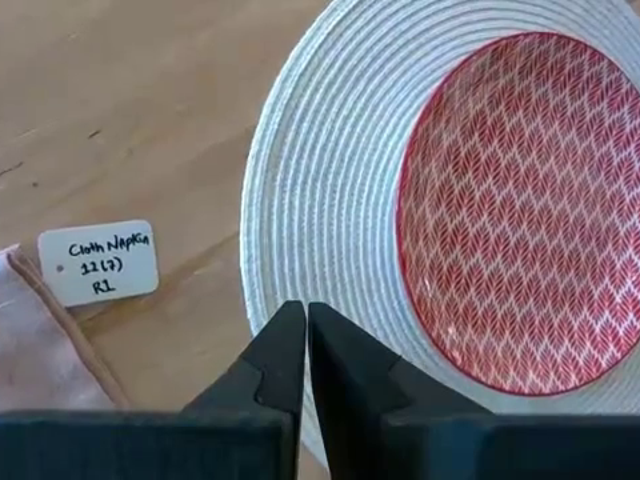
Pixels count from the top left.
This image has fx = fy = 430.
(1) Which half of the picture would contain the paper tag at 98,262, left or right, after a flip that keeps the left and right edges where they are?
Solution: Left.
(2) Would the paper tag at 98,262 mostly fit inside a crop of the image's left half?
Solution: Yes.
